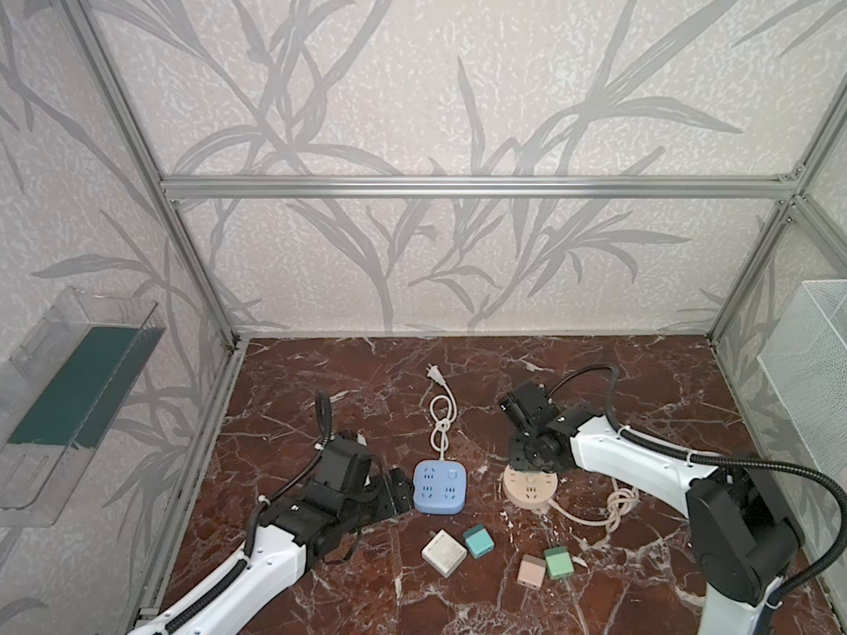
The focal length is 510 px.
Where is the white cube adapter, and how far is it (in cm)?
(444, 554), 86.7 cm
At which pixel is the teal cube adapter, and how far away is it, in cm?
(480, 542), 89.3 cm
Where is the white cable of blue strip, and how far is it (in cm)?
(442, 409), 110.2 cm
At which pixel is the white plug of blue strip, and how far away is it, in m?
(433, 372), 1.144 m
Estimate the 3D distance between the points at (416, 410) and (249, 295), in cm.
48.1
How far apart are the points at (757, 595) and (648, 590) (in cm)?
37.2
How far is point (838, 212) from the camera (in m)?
0.904
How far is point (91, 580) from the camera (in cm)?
81.2
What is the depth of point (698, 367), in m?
1.188
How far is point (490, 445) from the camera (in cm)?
104.4
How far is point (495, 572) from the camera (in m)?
0.880
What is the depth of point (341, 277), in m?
1.156
